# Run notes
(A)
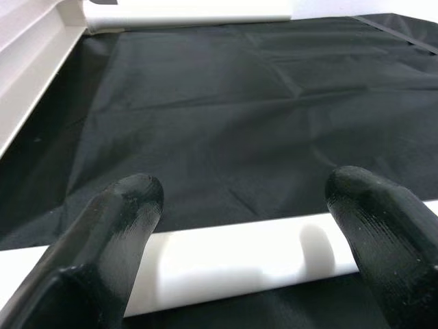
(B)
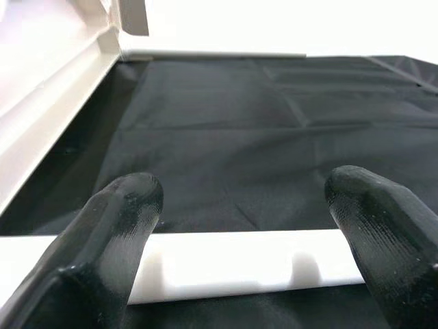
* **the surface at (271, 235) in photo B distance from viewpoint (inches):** 6.2
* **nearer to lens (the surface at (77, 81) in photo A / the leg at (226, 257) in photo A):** leg at (226, 257) in photo A
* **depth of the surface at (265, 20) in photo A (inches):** 22.0
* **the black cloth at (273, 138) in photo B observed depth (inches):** 11.8
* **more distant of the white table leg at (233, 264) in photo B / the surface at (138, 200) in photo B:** white table leg at (233, 264) in photo B
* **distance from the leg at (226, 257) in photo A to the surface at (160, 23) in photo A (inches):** 19.4
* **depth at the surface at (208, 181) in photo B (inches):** 9.1
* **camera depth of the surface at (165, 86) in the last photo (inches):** 16.4
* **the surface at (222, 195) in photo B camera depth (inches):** 8.6
